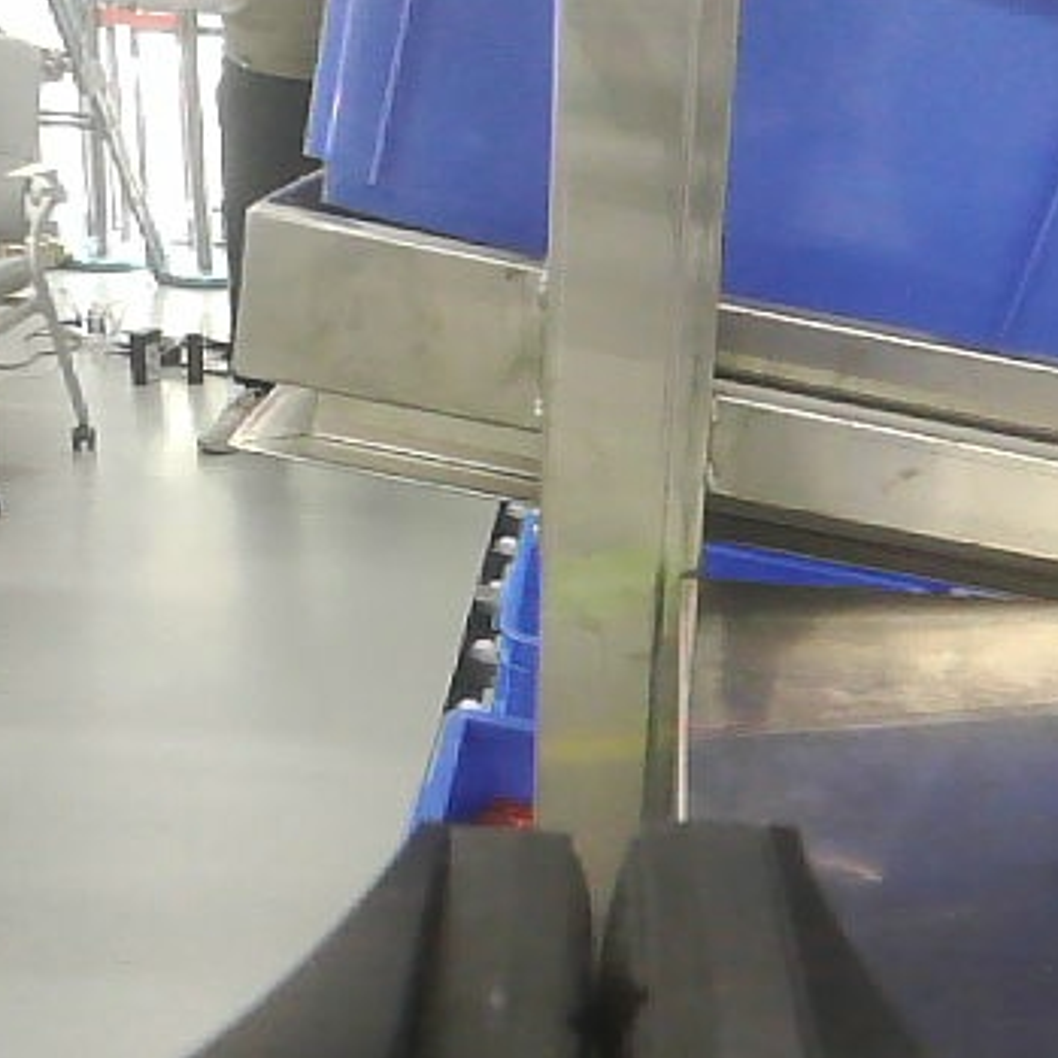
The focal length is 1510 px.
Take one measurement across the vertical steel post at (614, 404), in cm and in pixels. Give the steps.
True span: about 6.0 cm
Edges: (545, 402), (708, 409)
Span in the image = sqrt((708 - 545)^2 + (409 - 402)^2) = 163 px
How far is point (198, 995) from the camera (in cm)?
142.1
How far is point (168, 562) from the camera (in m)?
2.41
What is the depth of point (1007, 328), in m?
0.66
